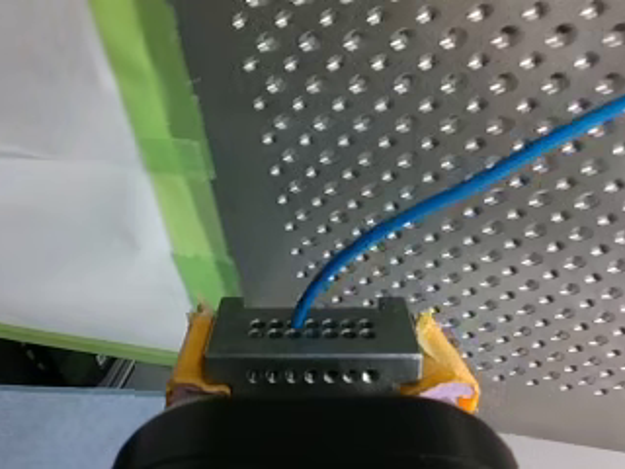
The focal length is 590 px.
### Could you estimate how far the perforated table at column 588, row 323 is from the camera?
0.331 m.

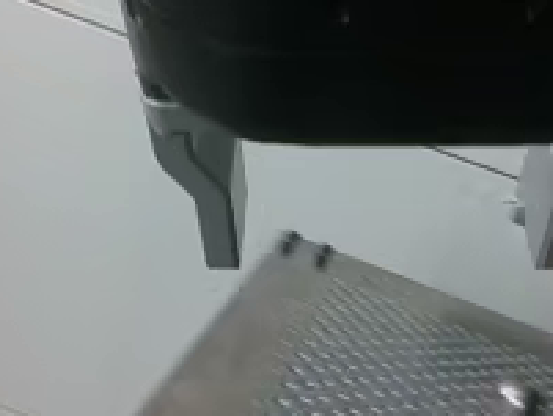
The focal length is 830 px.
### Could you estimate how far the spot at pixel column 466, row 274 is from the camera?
1.151 m.

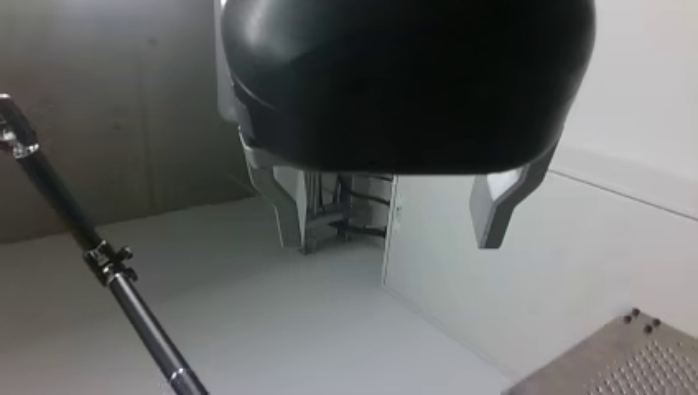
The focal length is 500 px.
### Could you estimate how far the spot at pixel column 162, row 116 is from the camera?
2.326 m.

